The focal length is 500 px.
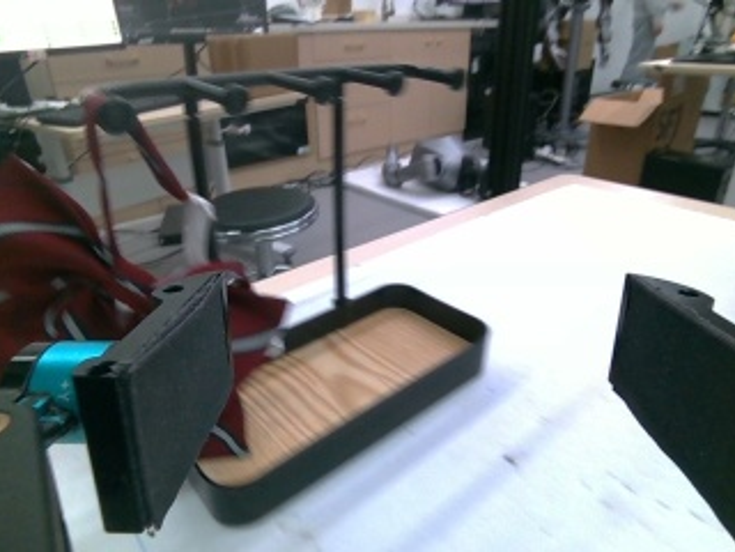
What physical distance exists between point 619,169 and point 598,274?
1.94 metres

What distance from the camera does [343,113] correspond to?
0.986ft

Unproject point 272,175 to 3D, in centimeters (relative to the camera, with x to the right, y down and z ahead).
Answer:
(-56.8, -59.7, 297.3)

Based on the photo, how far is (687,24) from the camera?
11.137ft

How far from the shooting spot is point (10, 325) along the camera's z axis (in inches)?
8.24

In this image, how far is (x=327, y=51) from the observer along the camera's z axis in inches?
104.51

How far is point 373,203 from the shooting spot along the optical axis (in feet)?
8.54

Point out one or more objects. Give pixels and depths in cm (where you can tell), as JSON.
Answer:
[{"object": "tray", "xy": [345, 376], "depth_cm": 32.2}, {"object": "striped bow tie", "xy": [26, 277]}]

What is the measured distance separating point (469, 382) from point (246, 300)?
17.1cm

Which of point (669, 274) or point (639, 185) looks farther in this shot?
point (639, 185)

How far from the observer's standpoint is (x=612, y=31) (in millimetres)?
3411

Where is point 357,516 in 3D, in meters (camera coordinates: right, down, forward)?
(-0.005, 0.116, 0.241)

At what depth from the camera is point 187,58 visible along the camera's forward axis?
178.0 centimetres

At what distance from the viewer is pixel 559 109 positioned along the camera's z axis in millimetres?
3479

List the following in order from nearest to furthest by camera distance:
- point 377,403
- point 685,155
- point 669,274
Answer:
point 377,403
point 669,274
point 685,155

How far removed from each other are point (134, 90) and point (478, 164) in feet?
8.62

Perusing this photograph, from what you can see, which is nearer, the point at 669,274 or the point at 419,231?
the point at 669,274

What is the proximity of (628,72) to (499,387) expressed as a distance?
12.404 ft
